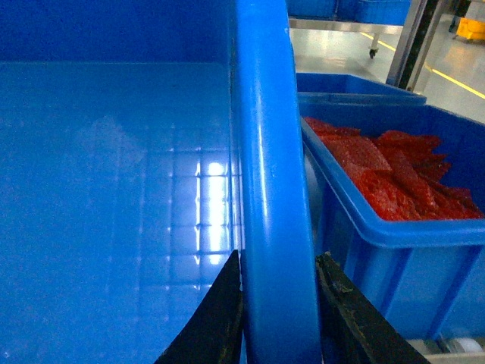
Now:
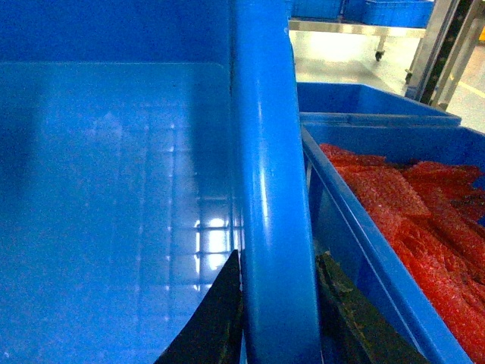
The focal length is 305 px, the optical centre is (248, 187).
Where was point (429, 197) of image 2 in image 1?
[393, 158]
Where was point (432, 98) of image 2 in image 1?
[409, 85]
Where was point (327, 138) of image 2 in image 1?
[311, 113]
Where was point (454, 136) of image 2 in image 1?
[419, 112]
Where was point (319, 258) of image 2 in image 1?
on the gripper
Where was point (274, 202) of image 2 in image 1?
moved
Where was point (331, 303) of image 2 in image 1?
on the gripper
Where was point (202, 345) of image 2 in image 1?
on the gripper
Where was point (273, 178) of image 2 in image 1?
moved
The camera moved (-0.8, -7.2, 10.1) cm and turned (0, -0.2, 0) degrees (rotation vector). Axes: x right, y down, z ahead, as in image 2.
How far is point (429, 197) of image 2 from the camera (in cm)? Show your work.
Same point in image 1: (393, 158)
Lens distortion: small
Without the rotation = (393, 158) rotated by (0, 0.2, 0) degrees = (394, 158)
Parallax in y = 158 - 197 = -39 px
Pixels from centre = 158 - 187 = -29 px
Depth = (focal length * move down - pixels from centre * move ahead) / parallax = (305 * (-7.2) - (-29) * 10.1) / (-39) = (-2196 - (-292.9)) / (-39) = -1903.1 / (-39) = 48.8 cm
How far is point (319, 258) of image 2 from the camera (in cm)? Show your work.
Same point in image 1: it moves with the camera, so can't triangulate
Depth by eye ≈ 9.1 cm
